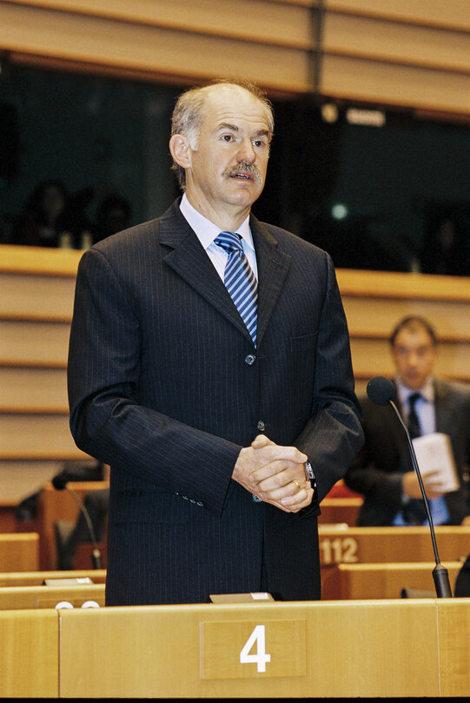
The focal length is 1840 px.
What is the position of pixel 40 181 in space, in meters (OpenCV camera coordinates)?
(-1.28, -1.12, 12.12)

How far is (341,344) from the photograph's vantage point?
4109 mm

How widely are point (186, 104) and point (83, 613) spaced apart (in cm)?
184

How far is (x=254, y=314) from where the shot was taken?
3932 mm

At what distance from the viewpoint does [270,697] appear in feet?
8.70

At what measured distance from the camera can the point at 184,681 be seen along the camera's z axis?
2.63 metres

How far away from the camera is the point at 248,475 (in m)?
3.50

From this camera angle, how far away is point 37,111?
12.0 metres

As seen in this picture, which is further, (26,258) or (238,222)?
(26,258)

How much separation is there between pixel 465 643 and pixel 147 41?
1011cm

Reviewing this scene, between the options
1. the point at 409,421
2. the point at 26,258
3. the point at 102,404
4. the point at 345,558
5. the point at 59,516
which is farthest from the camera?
the point at 26,258

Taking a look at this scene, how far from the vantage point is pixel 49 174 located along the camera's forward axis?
1218 centimetres

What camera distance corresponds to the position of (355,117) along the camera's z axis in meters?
13.7

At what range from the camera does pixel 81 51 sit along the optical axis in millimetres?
12133

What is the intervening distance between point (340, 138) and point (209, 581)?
10.2m

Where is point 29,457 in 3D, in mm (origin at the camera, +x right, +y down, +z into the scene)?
(-1422, 732, 12734)

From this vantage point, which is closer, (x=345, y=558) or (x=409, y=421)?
(x=345, y=558)

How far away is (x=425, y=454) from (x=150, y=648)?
487cm

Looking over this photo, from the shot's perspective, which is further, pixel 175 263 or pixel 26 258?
pixel 26 258

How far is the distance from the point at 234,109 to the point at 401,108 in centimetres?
1014

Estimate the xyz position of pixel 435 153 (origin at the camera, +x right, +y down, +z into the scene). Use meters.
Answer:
(1.55, -1.53, 14.24)

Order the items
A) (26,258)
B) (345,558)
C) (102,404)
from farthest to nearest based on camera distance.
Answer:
(26,258)
(345,558)
(102,404)

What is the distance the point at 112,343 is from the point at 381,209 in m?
10.1
